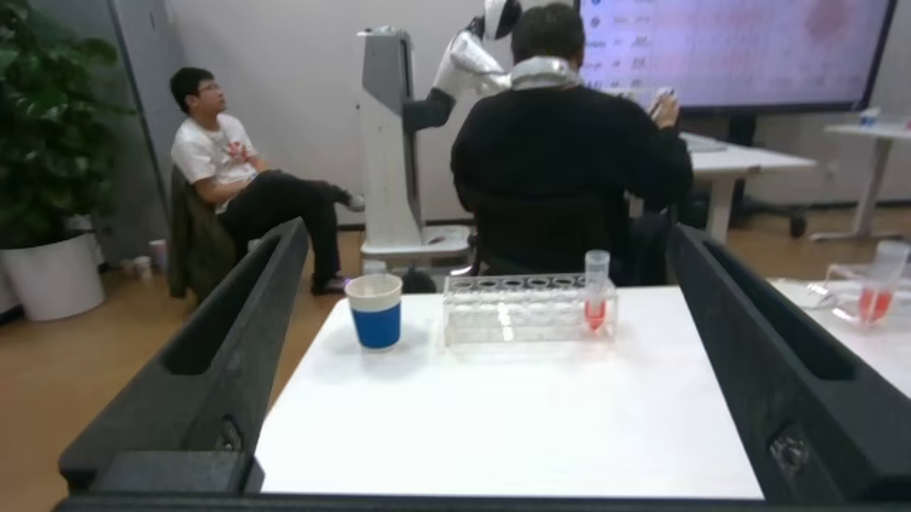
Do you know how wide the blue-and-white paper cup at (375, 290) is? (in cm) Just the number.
6.4
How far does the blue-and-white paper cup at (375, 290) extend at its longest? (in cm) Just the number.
10.6
